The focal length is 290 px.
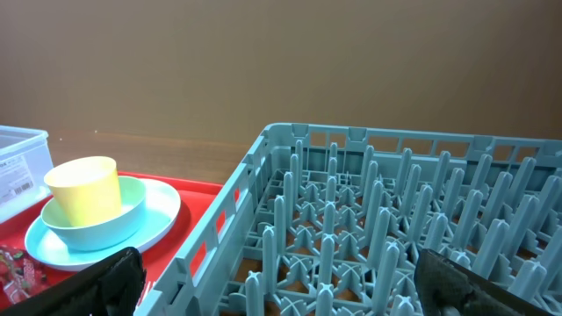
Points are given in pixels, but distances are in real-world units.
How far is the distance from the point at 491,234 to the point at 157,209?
15.91 inches

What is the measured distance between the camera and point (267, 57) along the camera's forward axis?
1.883 ft

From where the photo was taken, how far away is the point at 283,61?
57.0 cm

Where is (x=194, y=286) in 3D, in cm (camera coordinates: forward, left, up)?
(22.8, 6.7, -10.4)

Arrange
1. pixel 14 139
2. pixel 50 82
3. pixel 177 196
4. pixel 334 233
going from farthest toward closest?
pixel 50 82, pixel 14 139, pixel 177 196, pixel 334 233

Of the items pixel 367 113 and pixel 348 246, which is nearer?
pixel 348 246

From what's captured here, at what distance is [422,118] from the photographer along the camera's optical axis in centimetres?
56.2

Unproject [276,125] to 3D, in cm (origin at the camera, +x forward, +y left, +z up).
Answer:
(47.5, 0.4, 5.2)

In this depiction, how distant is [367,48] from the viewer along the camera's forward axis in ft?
1.74

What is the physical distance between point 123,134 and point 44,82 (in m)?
0.24

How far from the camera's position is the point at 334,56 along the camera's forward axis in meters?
0.55

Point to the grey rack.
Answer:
(369, 183)

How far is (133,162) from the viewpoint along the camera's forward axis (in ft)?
1.90

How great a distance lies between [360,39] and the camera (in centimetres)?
52.6

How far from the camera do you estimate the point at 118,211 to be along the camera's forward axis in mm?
363

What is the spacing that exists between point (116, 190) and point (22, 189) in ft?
0.56

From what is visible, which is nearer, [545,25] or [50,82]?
[545,25]

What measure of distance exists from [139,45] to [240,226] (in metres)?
0.51
